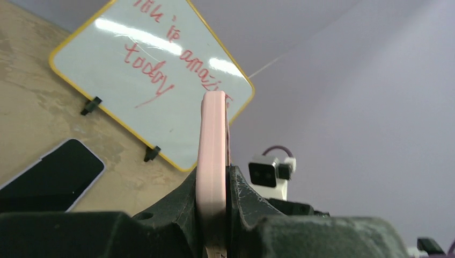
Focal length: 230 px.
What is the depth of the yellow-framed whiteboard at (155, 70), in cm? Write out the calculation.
Actual span: about 27.8 cm
Edges: (115, 119), (201, 16)
Span in the image = sqrt((201 - 115)^2 + (119 - 16)^2) = 134 px
Distance from the camera = focal length * actual span / span in the image = 230 * 27.8 / 134 = 47.7 cm
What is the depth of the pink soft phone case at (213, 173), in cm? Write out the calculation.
Actual span: about 1.2 cm
Edges: (196, 173), (225, 174)
Span in the image = sqrt((225 - 196)^2 + (174 - 173)^2) = 29 px
Distance from the camera = focal length * actual span / span in the image = 230 * 1.2 / 29 = 9.5 cm
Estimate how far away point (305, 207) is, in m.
0.284
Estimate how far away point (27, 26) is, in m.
0.409
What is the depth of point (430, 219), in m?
0.609
